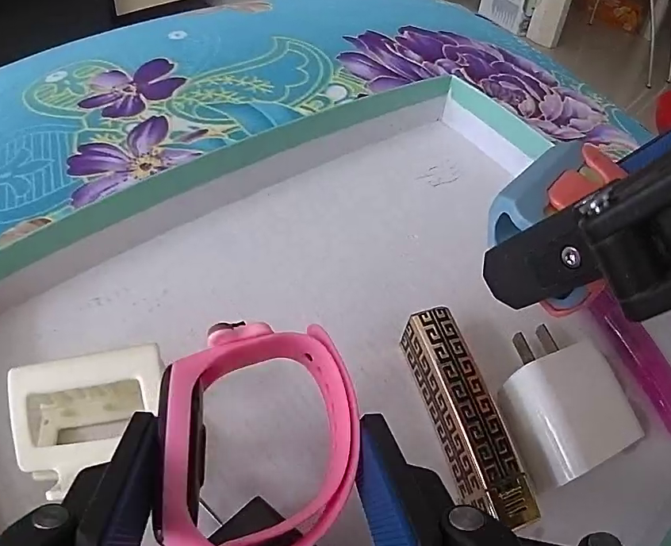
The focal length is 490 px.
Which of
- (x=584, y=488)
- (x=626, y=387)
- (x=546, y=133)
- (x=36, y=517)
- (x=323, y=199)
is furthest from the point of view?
(x=546, y=133)

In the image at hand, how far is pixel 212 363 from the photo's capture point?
11.2cm

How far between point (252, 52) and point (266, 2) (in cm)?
9.1

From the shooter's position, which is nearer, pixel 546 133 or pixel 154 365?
pixel 154 365

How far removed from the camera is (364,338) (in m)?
0.18

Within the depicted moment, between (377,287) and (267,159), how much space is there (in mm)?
77

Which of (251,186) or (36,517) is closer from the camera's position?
(36,517)

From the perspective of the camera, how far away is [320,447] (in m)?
0.15

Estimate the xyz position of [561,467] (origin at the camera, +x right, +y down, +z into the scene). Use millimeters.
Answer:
(76, 61, 138)

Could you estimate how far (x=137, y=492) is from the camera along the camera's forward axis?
8.3 centimetres

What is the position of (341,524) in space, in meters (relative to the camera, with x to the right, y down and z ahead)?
(0.004, 0.079, 0.140)

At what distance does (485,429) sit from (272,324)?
0.09 meters

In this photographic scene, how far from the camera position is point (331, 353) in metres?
0.12

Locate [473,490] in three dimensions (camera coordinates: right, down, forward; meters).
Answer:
(0.046, 0.067, 0.138)

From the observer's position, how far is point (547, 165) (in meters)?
0.14

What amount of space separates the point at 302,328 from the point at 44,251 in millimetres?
108

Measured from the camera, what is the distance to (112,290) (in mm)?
183

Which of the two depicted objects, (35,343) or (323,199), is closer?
(35,343)

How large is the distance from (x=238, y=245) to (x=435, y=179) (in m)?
0.11

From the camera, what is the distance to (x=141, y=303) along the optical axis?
7.15 inches

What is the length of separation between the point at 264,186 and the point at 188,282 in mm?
63

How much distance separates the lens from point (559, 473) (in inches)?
5.44

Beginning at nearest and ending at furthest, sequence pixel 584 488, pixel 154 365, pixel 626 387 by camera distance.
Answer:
1. pixel 154 365
2. pixel 584 488
3. pixel 626 387
